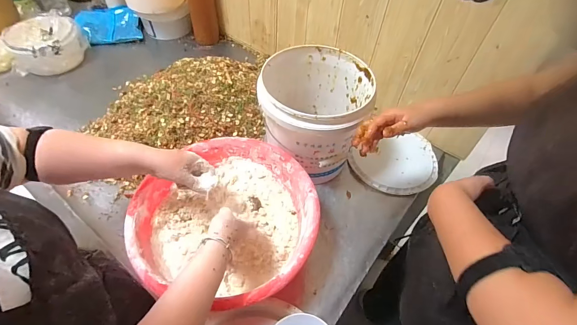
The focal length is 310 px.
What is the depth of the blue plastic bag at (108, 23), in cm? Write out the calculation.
Edges: (80, 28), (141, 21)
True span ≈ 22.9 cm
Span in the image = √((141 - 80)² + (28 - 21)²) = 61 px
Depth = focal length · true span / span in the image = 310 · 22.9 / 61 = 116.4 cm
